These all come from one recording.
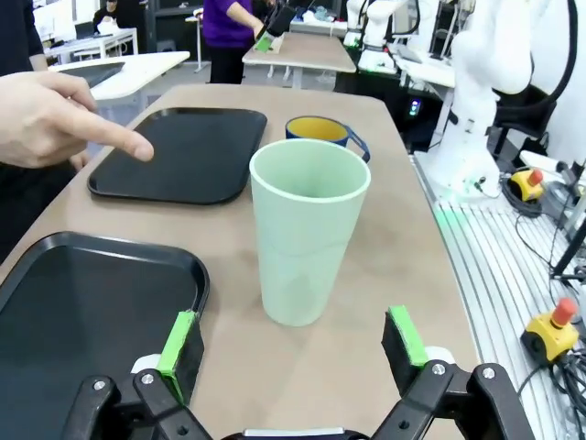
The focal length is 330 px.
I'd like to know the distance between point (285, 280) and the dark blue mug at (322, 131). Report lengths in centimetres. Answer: 23.8
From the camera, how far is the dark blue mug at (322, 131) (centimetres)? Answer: 42.5
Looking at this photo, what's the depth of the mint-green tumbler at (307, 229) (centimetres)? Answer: 21.8
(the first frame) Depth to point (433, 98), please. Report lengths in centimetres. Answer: 252.4
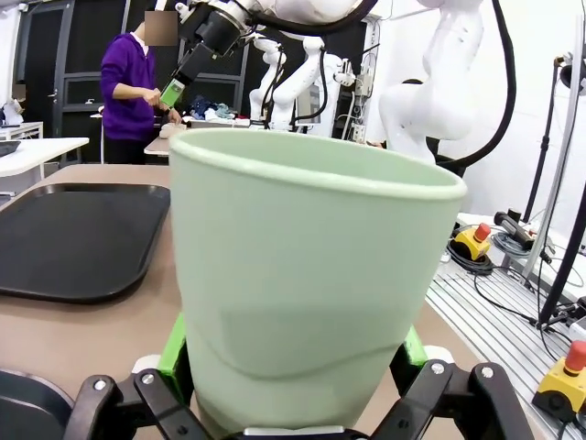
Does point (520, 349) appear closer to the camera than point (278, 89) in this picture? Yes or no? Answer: Yes
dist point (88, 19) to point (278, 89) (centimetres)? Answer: 388.3
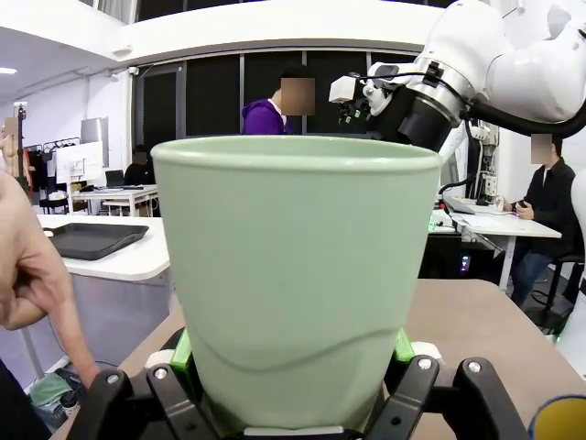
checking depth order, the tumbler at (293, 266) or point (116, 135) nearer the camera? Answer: tumbler at (293, 266)
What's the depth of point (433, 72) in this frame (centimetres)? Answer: 31.2
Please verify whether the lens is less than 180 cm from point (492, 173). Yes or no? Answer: No
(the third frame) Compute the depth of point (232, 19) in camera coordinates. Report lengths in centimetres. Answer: 379.6
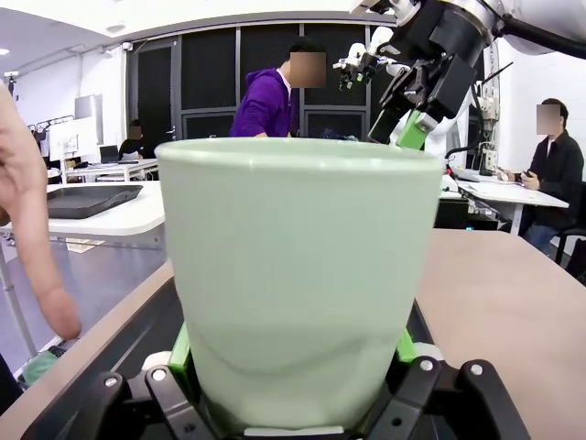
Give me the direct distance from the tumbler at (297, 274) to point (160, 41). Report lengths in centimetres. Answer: 531.3
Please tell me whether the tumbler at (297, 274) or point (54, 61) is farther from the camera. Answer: point (54, 61)
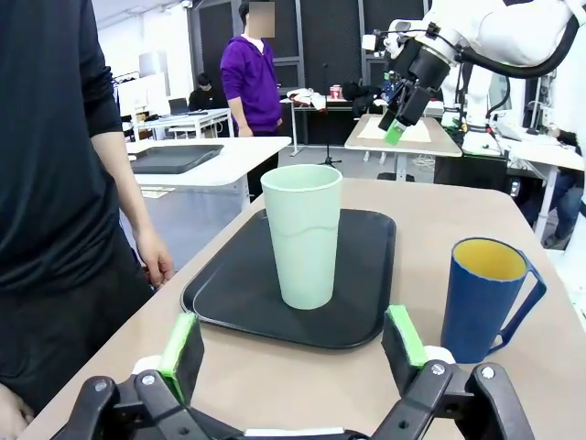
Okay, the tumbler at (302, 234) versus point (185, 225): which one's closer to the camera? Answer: tumbler at (302, 234)
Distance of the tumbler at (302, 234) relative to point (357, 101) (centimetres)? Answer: 385.8
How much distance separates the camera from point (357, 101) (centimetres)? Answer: 379.3
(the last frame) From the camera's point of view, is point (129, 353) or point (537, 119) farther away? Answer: point (537, 119)
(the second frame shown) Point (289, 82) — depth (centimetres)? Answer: 168.2
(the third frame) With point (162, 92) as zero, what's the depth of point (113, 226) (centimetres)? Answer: -350.4
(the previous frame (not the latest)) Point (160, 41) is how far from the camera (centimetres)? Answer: 414.5
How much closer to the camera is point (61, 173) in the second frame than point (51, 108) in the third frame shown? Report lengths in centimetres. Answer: 397.4
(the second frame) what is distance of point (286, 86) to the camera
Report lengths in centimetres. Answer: 168.5
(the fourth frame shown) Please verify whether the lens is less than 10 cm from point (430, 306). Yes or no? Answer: No
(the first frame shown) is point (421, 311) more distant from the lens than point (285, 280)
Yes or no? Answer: Yes
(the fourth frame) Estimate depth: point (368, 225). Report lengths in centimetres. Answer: 6.7
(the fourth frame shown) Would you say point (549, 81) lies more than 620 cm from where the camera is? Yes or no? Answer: No
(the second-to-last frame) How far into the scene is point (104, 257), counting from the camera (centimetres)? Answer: 272.6
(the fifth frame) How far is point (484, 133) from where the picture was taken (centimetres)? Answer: 150.2
